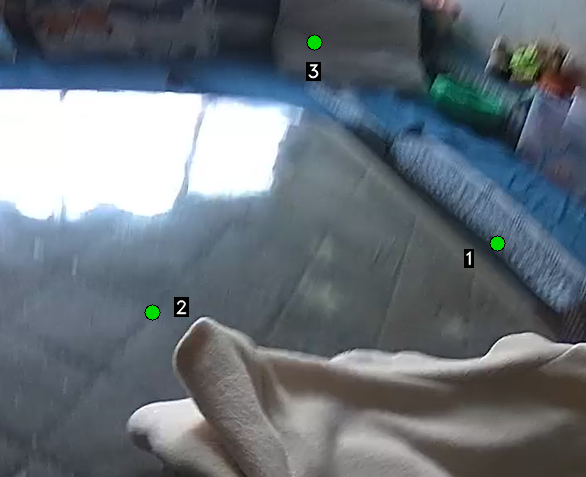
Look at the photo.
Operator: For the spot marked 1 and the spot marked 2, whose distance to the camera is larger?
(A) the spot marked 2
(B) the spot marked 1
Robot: B
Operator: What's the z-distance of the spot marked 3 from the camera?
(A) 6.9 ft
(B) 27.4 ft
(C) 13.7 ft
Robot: A
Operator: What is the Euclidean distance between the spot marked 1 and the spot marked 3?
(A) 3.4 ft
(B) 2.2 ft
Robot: A
